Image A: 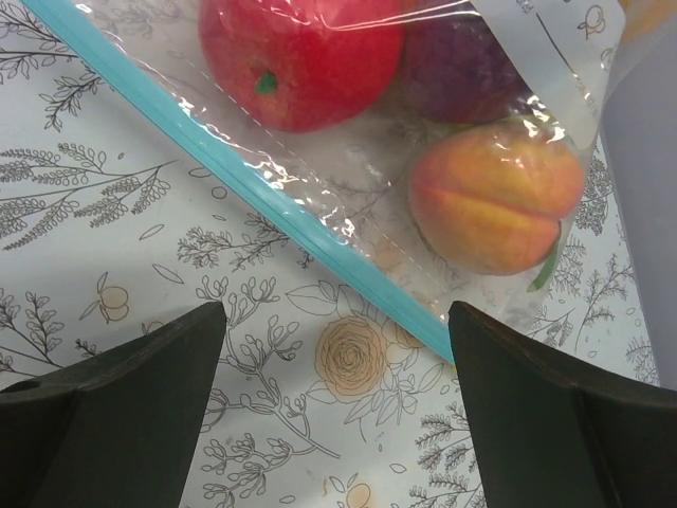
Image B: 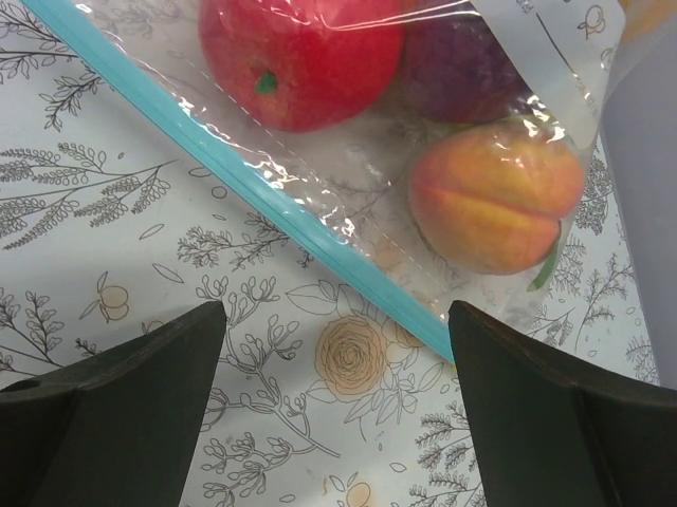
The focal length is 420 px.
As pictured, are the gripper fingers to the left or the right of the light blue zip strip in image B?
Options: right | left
right
